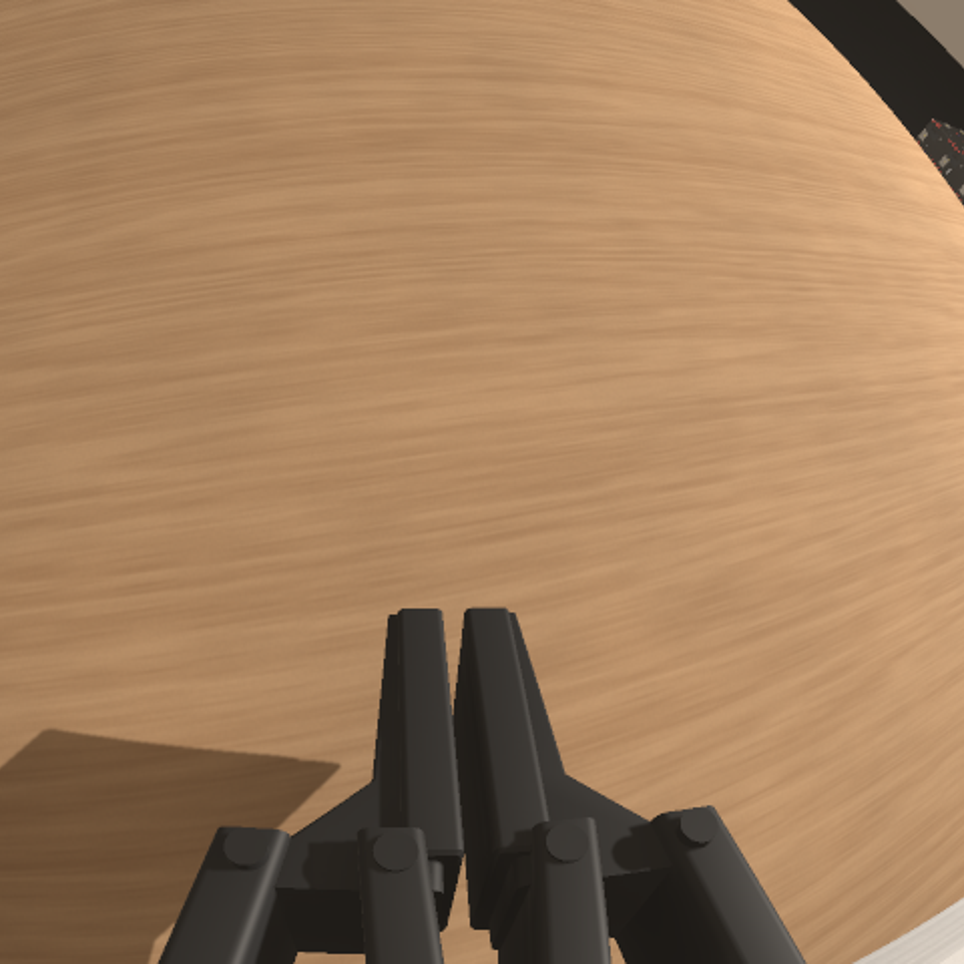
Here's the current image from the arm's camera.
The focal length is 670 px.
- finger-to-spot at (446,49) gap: 20.6 cm
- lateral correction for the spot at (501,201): right
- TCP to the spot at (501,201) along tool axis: 11.5 cm
